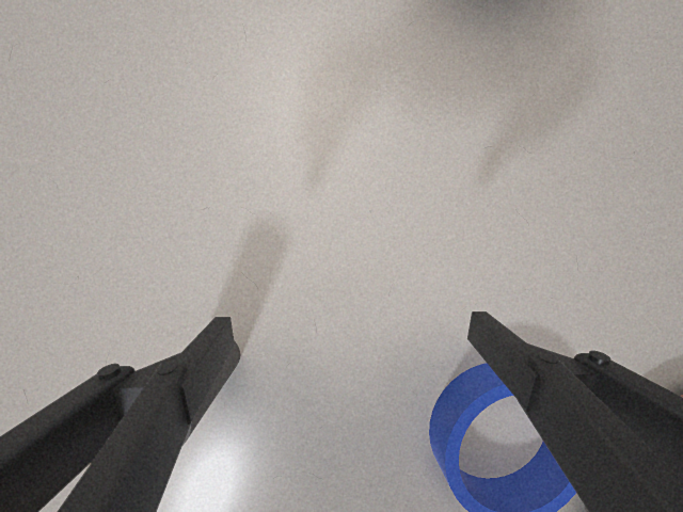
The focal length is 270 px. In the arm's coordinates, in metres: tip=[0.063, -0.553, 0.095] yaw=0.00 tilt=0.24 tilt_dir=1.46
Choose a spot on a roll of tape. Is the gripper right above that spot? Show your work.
Roll of tape: at (499, 492)
Spot straight below the gripper: (341, 293)
Gap right in the picture ≈ 0.103 m
Gap up in the picture ≈ -0.133 m
Picture right, in the arm's axes = (cos(yaw), sin(yaw)) = (cos(0.00), sin(0.00)) = (1.000, 0.000)
Picture up, in the arm's axes = (-sin(yaw), cos(yaw)) = (0.000, 1.000)
Move = gap right × picture right + gap up × picture up = 0.103 × (1.000, 0.000) + (-0.133) × (0.000, 1.000) = (0.103, -0.133) m
New position = tip + move = (0.063, -0.553) + (0.103, -0.133) = (0.166, -0.686) m
Distance to move = √(0.103² + (-0.133)²) = 0.168 m
Lined up (within 0.02 m)? 0.168 ≥ 0.02, so no
